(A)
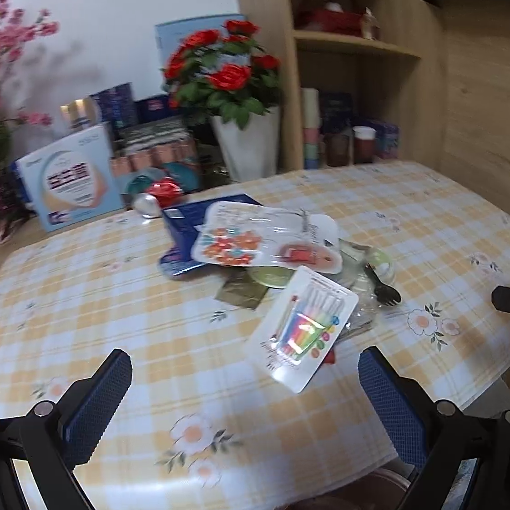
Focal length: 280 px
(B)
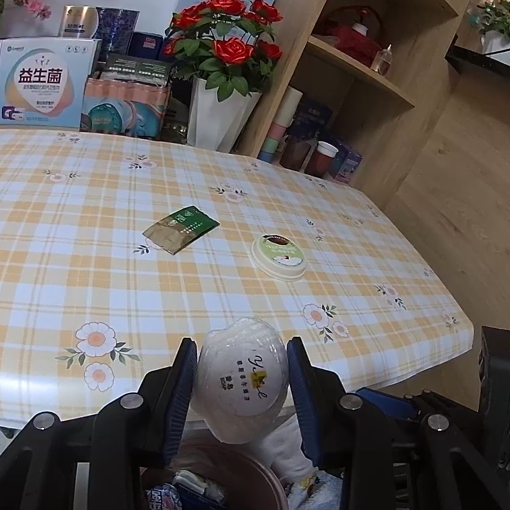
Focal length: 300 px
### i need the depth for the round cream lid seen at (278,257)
Approximately 41.5cm.

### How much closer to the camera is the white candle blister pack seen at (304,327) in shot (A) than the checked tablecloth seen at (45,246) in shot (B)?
5.1cm.

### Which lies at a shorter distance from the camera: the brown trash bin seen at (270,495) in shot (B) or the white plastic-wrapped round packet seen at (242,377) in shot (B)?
The white plastic-wrapped round packet.

